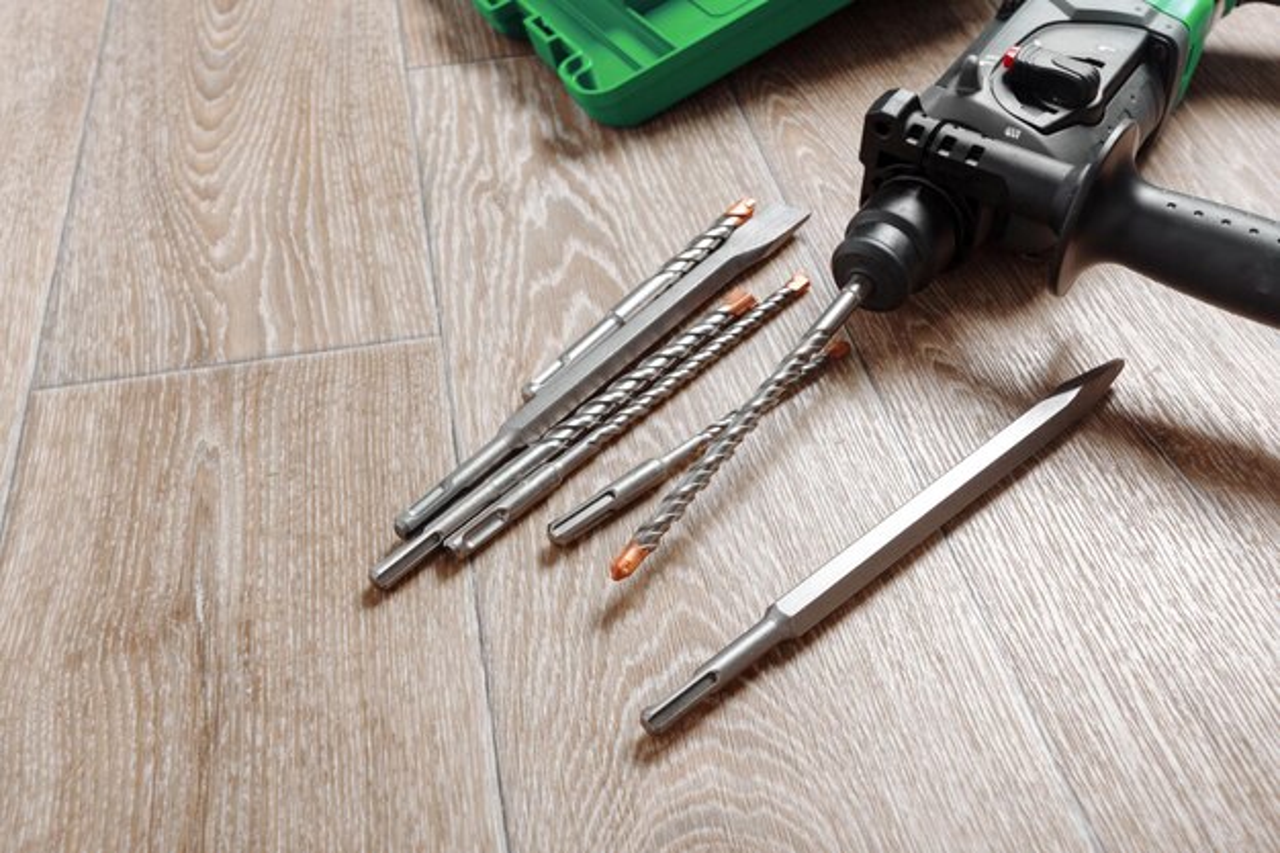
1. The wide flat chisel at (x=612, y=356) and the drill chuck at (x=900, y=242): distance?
4.9 inches
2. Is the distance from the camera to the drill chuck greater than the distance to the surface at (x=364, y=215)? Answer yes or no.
no
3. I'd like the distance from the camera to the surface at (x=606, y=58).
31.7 inches
